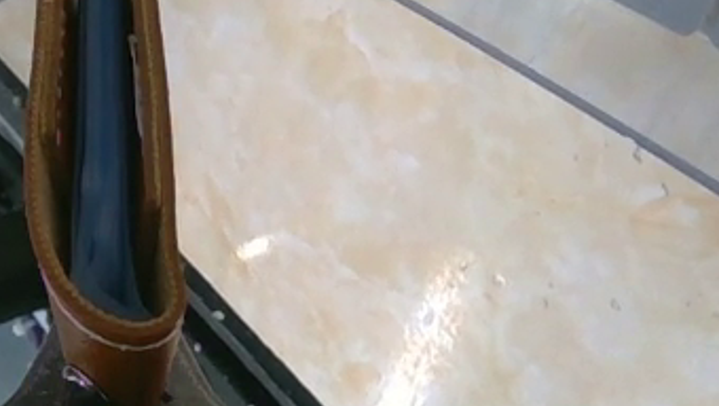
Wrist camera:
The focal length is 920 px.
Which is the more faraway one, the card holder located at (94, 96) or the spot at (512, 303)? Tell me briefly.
The more distant is the spot at (512, 303).
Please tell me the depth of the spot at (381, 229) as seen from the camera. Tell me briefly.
Around 13.5 in.
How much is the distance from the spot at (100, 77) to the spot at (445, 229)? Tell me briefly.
Close to 9.1 in.
